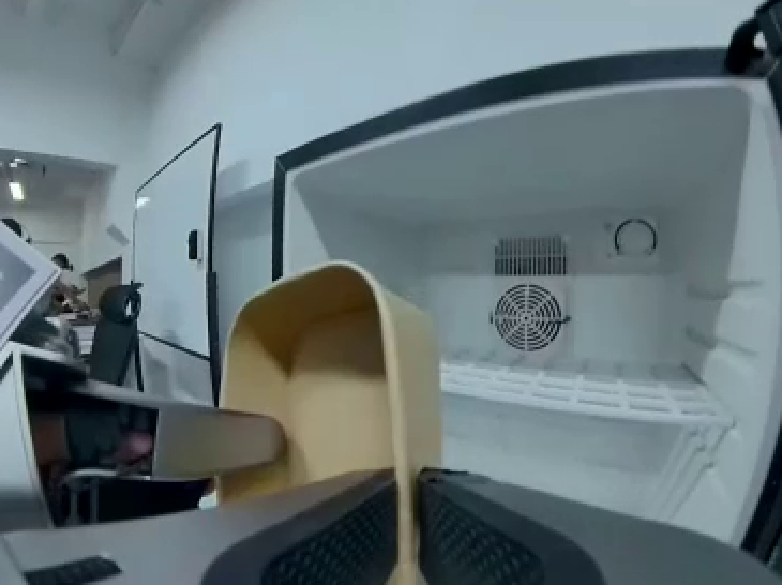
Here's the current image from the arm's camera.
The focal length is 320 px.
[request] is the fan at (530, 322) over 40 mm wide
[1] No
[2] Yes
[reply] 2
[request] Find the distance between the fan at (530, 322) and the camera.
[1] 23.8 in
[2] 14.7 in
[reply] 2
